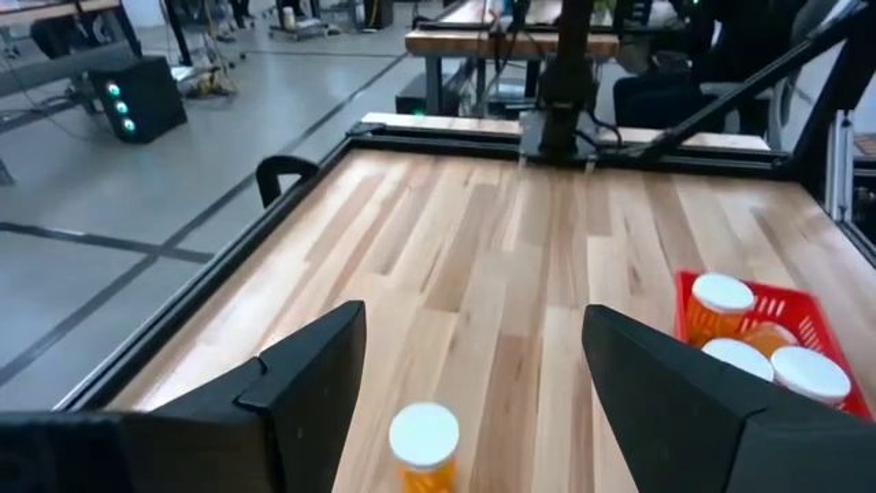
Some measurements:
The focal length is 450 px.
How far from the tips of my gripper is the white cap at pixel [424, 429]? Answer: 19.9 cm in a straight line.
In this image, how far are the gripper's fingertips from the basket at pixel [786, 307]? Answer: 41.6 cm.
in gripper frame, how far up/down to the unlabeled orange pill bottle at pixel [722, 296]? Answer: Go 10.7 cm down.
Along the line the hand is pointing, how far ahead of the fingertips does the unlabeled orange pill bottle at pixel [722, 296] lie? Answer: 23.8 cm from the fingertips.
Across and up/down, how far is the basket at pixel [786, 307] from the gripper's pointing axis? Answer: Shift 30.0 cm right and 12.8 cm down.
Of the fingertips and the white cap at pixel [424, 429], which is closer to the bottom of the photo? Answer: The white cap at pixel [424, 429] is closer to the bottom edge than the fingertips.
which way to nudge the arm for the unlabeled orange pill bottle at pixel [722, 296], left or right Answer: My answer: right.
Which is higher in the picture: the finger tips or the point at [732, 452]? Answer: In the picture, the finger tips appear higher than the point at [732, 452].
